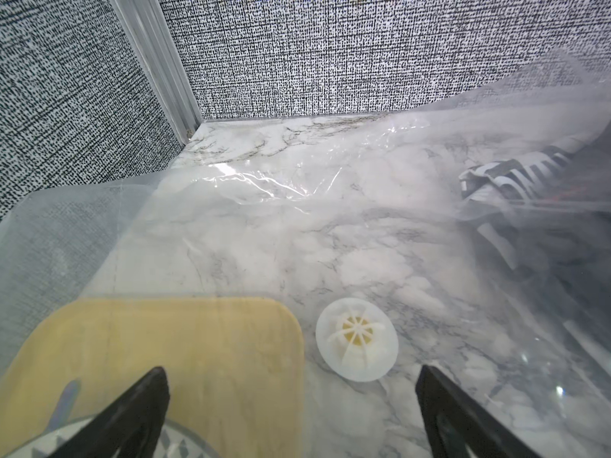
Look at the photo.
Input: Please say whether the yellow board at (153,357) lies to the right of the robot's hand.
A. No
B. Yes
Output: A. No
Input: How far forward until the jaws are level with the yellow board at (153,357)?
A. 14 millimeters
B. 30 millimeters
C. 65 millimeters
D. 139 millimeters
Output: C. 65 millimeters
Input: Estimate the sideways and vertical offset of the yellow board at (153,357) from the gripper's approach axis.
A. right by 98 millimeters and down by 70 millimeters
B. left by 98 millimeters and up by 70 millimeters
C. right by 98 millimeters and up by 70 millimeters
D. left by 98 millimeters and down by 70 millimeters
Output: D. left by 98 millimeters and down by 70 millimeters
